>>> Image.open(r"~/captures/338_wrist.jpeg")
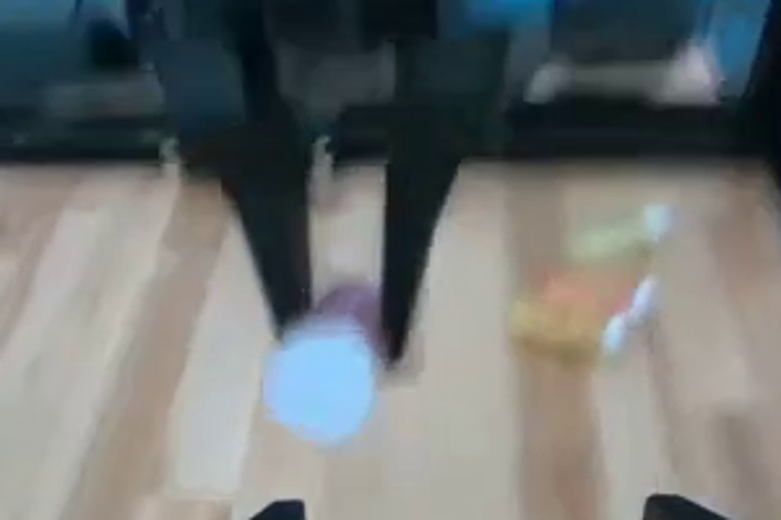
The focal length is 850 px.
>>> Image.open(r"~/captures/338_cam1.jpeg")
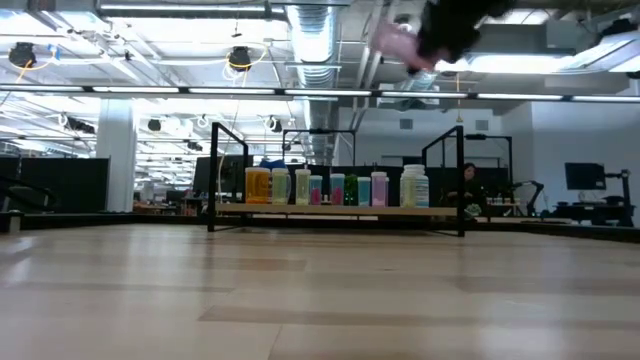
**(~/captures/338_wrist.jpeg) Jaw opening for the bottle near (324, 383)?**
0.027 meters

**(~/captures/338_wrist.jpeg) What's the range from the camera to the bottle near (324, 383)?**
0.202 meters

